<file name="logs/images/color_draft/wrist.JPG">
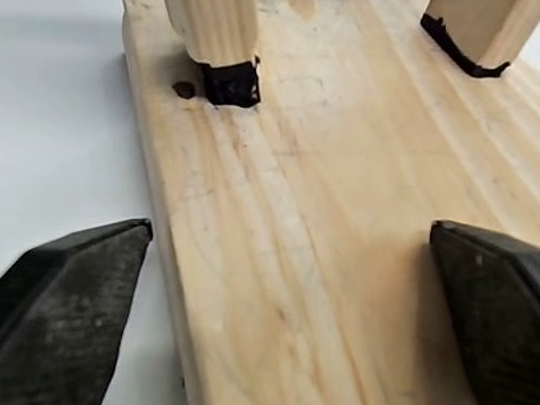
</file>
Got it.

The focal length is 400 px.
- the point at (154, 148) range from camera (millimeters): 106
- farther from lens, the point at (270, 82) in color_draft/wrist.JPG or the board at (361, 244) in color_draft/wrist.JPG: point at (270, 82) in color_draft/wrist.JPG
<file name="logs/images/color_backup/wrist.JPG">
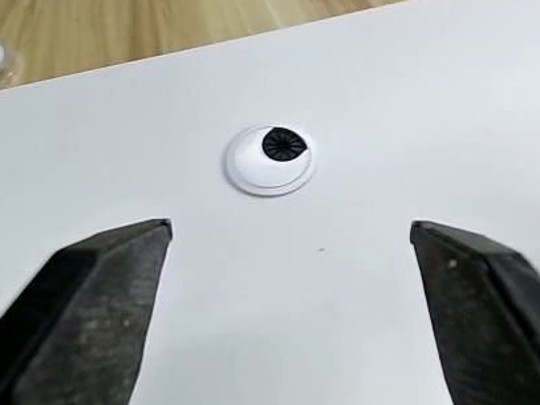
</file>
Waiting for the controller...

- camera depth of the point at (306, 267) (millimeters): 207
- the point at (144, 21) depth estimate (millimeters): 369
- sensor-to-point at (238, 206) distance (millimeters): 231
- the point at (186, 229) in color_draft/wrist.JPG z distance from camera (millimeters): 94
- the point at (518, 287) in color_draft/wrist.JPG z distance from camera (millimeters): 63
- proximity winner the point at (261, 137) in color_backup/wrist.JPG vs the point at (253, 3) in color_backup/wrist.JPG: point at (261, 137) in color_backup/wrist.JPG
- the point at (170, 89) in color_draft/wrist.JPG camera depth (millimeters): 116
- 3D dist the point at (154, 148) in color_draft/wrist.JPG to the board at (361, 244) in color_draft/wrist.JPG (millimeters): 59
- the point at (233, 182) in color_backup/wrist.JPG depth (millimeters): 240
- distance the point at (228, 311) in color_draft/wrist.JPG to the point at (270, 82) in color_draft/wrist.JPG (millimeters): 73
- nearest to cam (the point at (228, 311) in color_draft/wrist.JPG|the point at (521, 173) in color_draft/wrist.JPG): point at (228, 311) in color_draft/wrist.JPG
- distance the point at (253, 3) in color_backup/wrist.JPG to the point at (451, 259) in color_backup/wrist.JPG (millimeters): 361
